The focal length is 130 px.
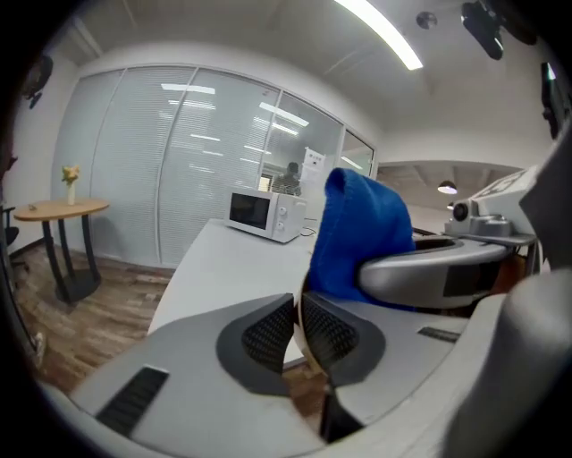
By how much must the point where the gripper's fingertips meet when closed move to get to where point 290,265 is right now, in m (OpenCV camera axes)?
(-0.019, 0.094, 0.375)

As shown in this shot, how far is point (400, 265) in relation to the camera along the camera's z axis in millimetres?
67

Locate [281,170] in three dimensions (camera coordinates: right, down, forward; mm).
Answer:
(-147, -683, 1598)

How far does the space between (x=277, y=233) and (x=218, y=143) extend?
4.194 feet

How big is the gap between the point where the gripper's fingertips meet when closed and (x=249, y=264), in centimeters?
36.6

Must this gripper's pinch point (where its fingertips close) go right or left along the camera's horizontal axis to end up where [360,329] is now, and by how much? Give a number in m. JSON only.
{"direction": "right", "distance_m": 0.022}

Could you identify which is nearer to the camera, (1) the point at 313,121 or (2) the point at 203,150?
(2) the point at 203,150

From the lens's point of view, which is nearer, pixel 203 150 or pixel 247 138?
pixel 203 150

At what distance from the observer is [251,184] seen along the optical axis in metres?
1.47

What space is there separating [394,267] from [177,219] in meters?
1.73

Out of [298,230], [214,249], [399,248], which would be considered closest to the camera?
[399,248]

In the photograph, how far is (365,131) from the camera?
2.08 metres

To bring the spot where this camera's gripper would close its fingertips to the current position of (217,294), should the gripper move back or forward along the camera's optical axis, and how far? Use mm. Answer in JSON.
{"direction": "forward", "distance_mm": 149}

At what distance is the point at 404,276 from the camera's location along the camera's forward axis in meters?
0.06

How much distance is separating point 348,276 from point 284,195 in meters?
0.60

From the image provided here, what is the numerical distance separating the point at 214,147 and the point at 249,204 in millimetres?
1046

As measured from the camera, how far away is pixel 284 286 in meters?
0.35

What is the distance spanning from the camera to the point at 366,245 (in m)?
0.08

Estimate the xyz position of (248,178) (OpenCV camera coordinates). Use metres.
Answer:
(-0.520, -0.533, 1.439)

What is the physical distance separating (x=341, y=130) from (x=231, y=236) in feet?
7.45

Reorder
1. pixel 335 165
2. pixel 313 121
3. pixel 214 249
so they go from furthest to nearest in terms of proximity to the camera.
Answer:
pixel 335 165
pixel 313 121
pixel 214 249

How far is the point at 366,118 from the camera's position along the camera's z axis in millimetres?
2016

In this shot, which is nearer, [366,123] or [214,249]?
[214,249]

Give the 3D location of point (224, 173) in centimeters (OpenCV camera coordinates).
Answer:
(-74.8, -56.7, 131.2)

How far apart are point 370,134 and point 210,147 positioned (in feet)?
9.01

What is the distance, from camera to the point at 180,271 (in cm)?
29.1

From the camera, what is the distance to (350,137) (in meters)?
2.03
